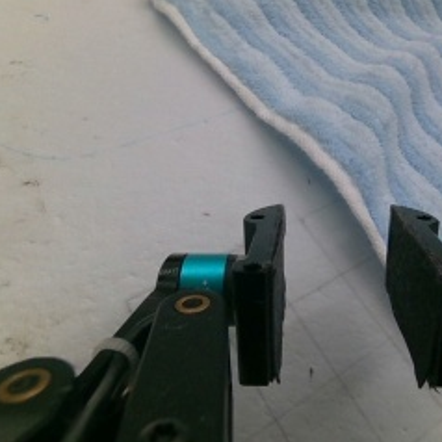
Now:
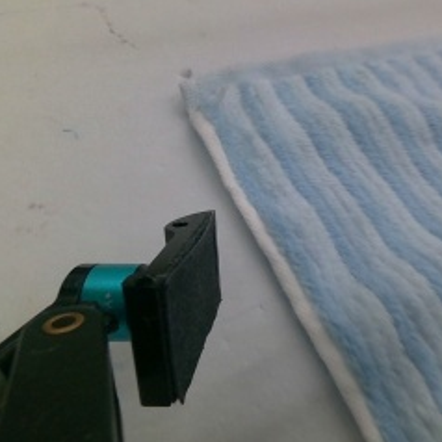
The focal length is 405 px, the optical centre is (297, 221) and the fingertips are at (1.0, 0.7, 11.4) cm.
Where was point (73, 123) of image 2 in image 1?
[43, 9]
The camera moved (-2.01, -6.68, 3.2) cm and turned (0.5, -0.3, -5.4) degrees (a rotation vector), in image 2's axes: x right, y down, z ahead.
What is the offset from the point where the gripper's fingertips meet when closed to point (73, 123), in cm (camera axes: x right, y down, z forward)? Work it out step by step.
In image 1: (43, 9)
Lens distortion: small
Corrected for the turn = (43, 9) rotated by (-0.5, 0.3, 5.4) degrees = (68, -9)
Disparity in y = -9 - 123 = -132 px
Pixels from centre = -9 - 221 = -230 px
Depth = (focal length * move down - pixels from centre * move ahead) / disparity = (405 * (-6.68) - (-230) * 3.2) / (-132) = (-2705.4 - (-736)) / (-132) = -1969.4 / (-132) = 14.9 cm
Right of the camera = (x - centre x) * depth / focal length = (73 - 297) * 14.9 / 405 = -8.2 cm
Down from the camera = (y - centre y) * depth / focal length = (123 - 221) * 14.9 / 405 = -3.6 cm
From the fingertips = (right, down, depth) - fingertips = (-8.2, -3.6, 14.9) - (1.0, 0.7, 11.4) = (-9.2, -4.3, 3.5) cm
Between the fingers? no
